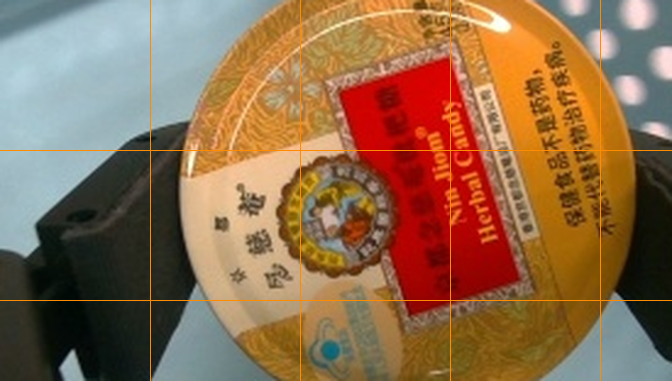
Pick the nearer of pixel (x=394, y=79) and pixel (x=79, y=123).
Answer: pixel (x=394, y=79)
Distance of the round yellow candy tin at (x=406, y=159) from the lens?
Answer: roughly 7.4 cm
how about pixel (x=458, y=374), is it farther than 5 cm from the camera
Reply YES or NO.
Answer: YES
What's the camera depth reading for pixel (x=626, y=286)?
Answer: roughly 8.2 cm
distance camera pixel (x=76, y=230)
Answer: roughly 6.6 cm
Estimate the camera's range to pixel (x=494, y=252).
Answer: roughly 7.4 cm
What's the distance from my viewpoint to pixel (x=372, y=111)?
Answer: roughly 7.5 cm
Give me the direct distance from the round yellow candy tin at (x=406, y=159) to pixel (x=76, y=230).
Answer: roughly 4.3 cm
